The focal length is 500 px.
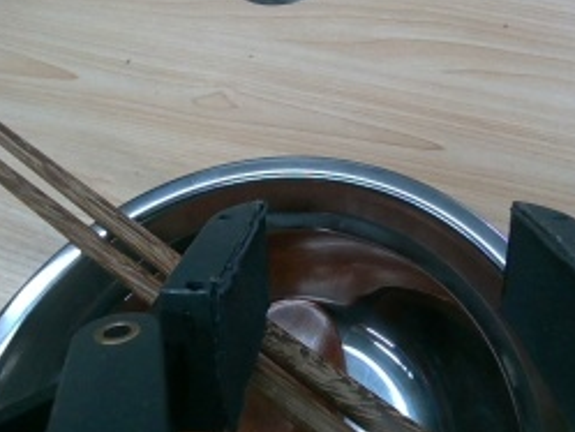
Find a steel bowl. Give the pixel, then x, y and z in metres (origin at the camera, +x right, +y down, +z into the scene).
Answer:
(319, 172), at (0.009, -0.012, 0.135)

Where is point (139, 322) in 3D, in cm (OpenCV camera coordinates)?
(-2.0, 1.4, 7.0)

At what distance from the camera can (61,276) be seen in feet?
0.421

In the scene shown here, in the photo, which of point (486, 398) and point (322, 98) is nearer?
point (486, 398)

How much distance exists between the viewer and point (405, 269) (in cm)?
13.4

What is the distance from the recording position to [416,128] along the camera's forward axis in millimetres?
206

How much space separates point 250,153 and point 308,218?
0.253 ft

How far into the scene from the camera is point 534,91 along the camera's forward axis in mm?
209

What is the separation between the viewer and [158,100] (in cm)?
23.5

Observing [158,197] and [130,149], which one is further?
[130,149]

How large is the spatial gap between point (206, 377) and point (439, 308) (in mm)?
78

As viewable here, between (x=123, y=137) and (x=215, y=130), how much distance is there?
0.040 meters

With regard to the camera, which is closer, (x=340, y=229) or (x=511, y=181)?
(x=340, y=229)

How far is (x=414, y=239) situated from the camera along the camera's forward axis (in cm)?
12.9

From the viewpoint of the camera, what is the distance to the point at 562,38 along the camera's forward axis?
22.6 centimetres

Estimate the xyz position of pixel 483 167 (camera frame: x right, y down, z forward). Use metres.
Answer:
(0.077, -0.019, 0.190)

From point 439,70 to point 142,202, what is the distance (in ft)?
0.502

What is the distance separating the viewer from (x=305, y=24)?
10.02 inches

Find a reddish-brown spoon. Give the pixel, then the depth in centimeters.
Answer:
[312, 322], 14.1 centimeters
